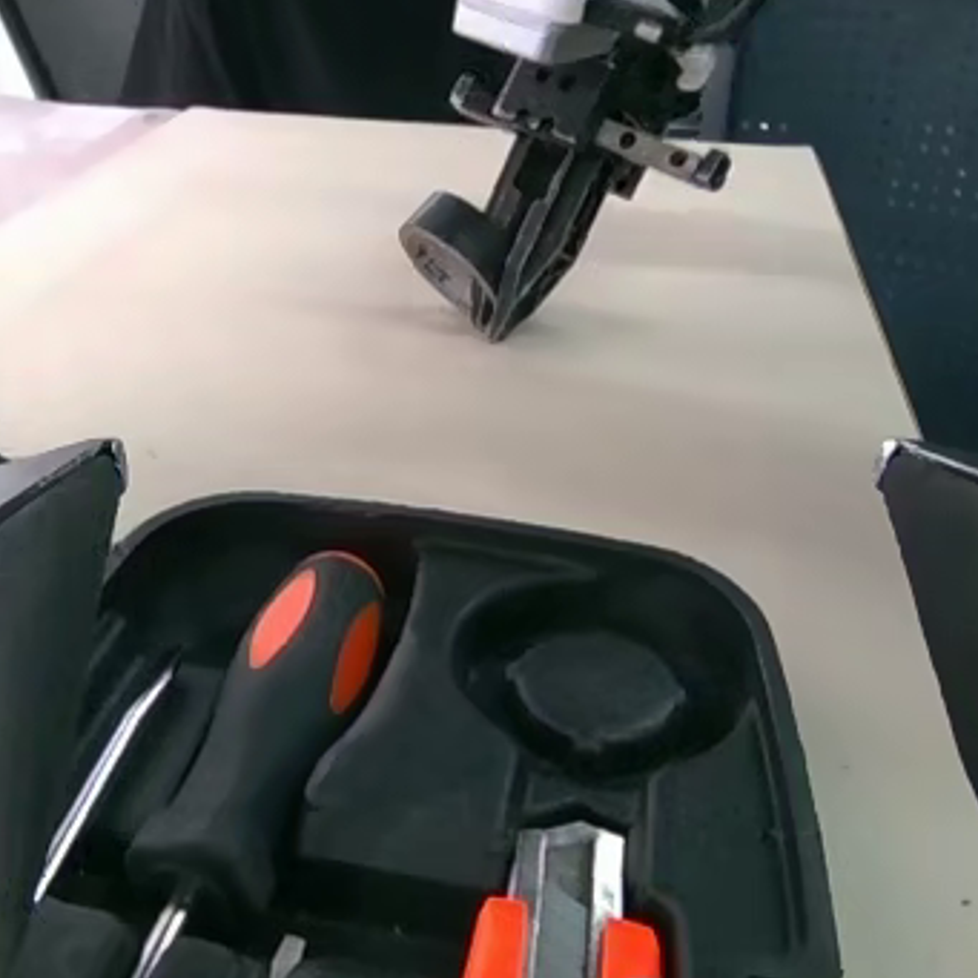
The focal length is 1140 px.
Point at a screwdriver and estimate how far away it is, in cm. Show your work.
Position in the image: (302, 669)
Edge pixels: (169, 801), (274, 853)
Span in the image = √((274 − 169)² + (853 − 801)²) = 117 px
Actual span ≈ 2.1 cm
Distance from the camera = focal length × actual span / span in the image = 1140 × 2.1 / 117 = 20.5 cm
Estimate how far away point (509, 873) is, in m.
0.191
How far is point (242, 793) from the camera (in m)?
0.194
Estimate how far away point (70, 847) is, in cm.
18.9
